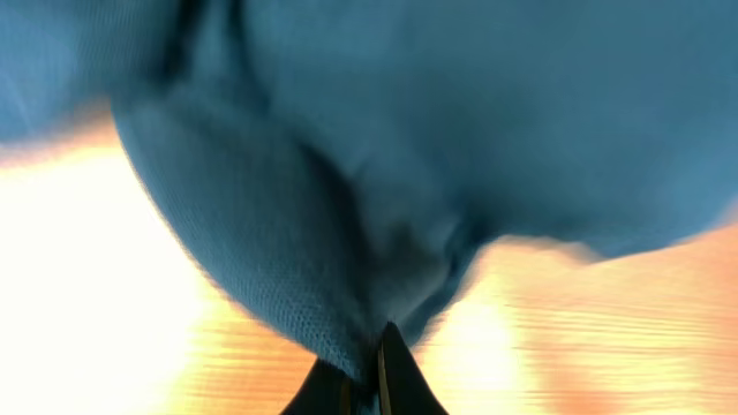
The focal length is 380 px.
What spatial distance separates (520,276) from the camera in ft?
0.84

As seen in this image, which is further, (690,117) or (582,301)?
(582,301)

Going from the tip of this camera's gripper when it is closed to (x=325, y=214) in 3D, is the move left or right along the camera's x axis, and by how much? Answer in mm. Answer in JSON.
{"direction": "left", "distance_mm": 22}

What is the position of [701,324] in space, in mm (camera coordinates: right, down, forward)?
(274, 96, 306)

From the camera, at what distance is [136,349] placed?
21.6cm

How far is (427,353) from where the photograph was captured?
259 millimetres

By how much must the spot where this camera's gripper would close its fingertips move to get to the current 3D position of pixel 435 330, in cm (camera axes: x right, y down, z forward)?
(4.5, 4.9, 15.9)

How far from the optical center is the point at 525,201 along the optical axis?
0.758ft

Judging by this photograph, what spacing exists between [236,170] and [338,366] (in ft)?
0.44

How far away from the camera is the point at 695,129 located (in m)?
0.24

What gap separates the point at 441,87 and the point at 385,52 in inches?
1.45

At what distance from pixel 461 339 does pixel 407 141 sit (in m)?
0.14

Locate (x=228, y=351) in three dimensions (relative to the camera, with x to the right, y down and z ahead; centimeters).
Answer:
(-8.6, 8.8, 22.8)

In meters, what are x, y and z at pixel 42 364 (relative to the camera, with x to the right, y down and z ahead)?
(-0.183, 0.088, 0.207)

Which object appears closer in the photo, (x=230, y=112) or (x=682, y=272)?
(x=230, y=112)

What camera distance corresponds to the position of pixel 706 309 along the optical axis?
0.30m

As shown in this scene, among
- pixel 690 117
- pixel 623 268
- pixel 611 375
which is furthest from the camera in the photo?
pixel 611 375

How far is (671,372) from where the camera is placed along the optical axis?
1.044ft

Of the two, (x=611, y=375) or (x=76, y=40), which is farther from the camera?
(x=611, y=375)

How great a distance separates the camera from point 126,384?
22.1 centimetres

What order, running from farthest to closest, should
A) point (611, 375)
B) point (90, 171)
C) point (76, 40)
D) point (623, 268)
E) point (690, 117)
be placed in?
point (611, 375), point (623, 268), point (690, 117), point (90, 171), point (76, 40)

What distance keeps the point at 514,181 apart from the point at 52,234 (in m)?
0.26

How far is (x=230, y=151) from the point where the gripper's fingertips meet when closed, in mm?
126

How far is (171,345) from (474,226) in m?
0.20

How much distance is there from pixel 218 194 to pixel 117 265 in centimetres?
7.7

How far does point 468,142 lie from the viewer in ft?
0.72

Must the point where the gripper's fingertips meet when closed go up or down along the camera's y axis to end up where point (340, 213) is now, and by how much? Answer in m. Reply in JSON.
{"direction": "up", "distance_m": 0.031}
